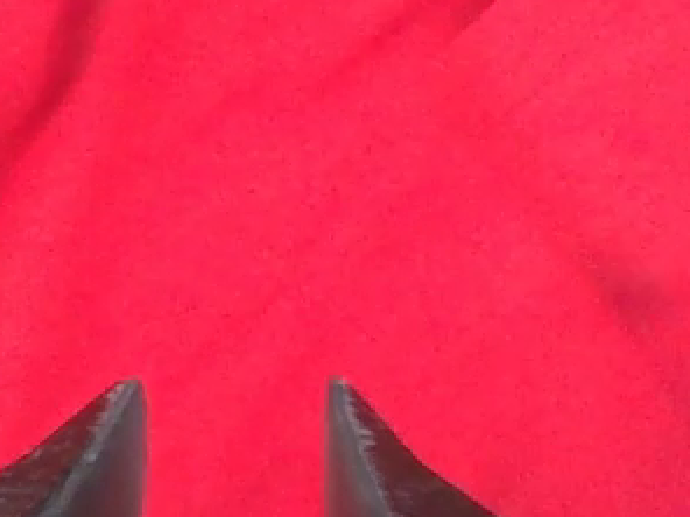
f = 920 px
Tell me how far into the scene the red cloth located at (245, 87) sits, measured from the camera. (Unit: metres) Roughly is fine.
Answer: 0.25
Tell me the distance from the viewpoint to the point at (625, 206). (Unit: metres) Roughly is fine.
Answer: 0.26
Please give distance of the red cloth located at (245, 87) from the point at (574, 450). (Unit: metres) Roughly is fine.
Answer: 0.14
Depth to the point at (574, 450), please. (Unit: metres) Roughly is fine.
Answer: 0.27
